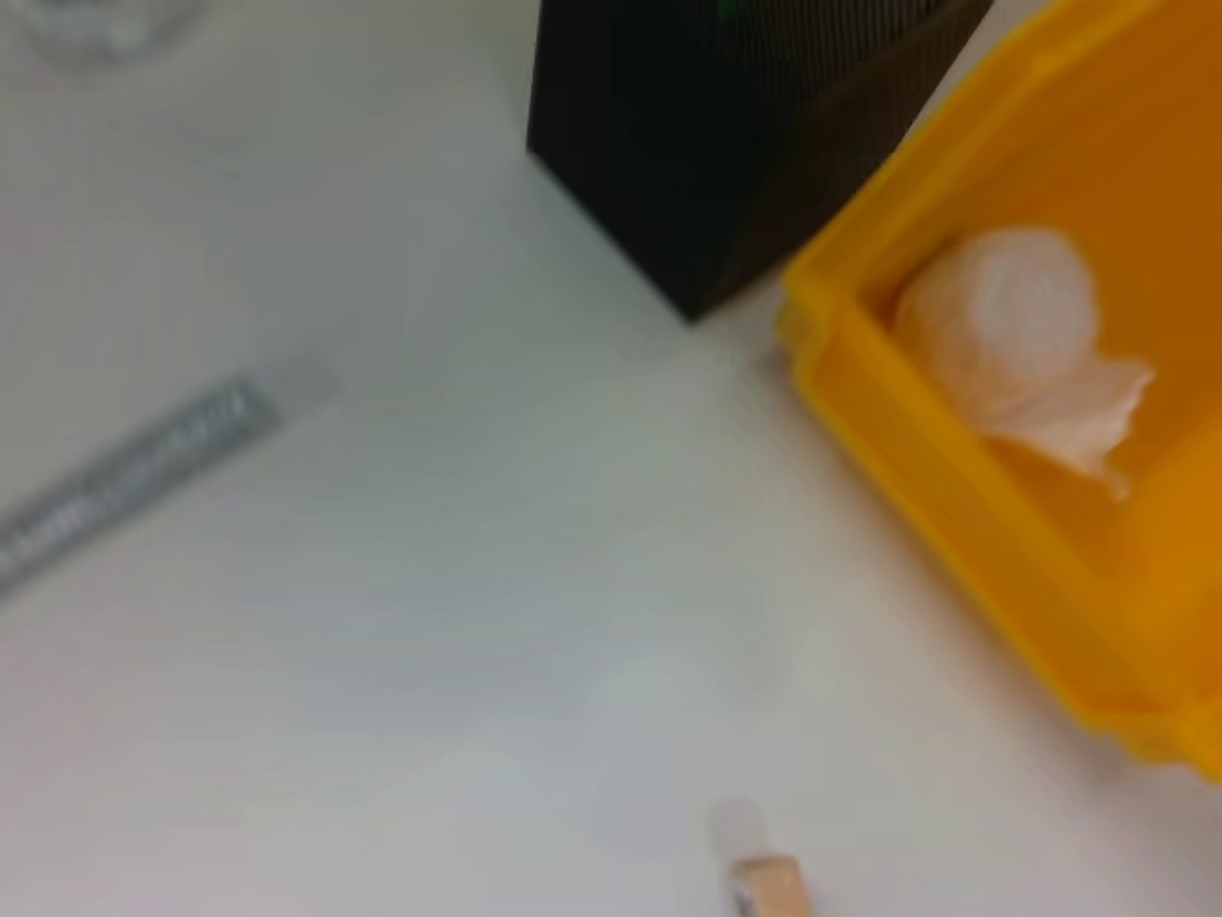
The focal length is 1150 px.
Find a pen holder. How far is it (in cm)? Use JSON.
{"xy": [726, 115], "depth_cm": 24.0}
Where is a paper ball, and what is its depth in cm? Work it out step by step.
Location: (1022, 344)
Opposite edges: (947, 251), (1120, 442)
Span in pixels = √((1120 - 947)² + (442 - 251)²) = 258 px
Real span ≈ 6.4 cm
Distance from the camera = focal length · real span / span in pixels = 1150 · 6.4 / 258 = 28.5 cm
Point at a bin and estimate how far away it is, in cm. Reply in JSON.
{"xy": [955, 518], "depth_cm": 25.9}
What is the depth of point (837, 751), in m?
0.283
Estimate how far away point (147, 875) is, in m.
0.253
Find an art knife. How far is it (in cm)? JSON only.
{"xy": [134, 480], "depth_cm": 27.6}
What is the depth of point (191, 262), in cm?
29.5
